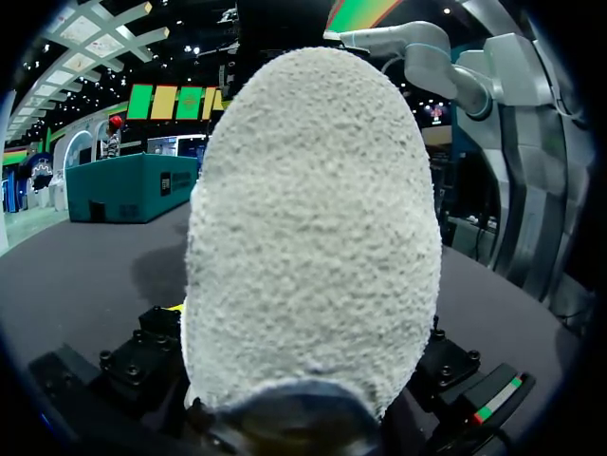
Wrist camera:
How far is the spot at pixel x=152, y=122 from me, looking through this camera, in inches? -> 143.8 inches
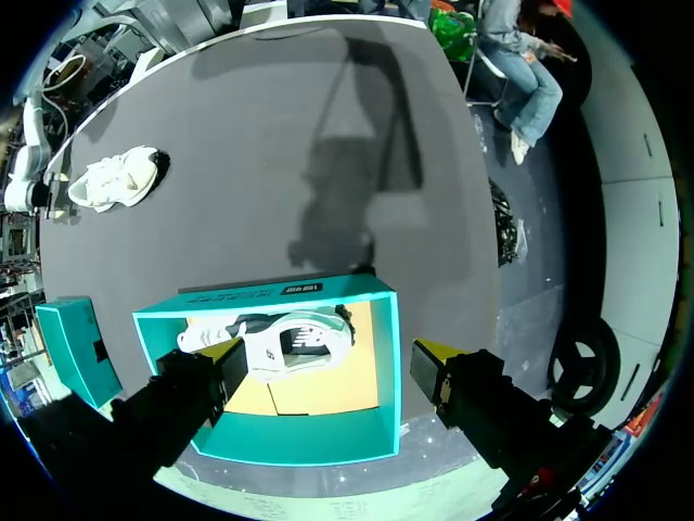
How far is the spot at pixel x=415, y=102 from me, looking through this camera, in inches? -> 14.2 inches
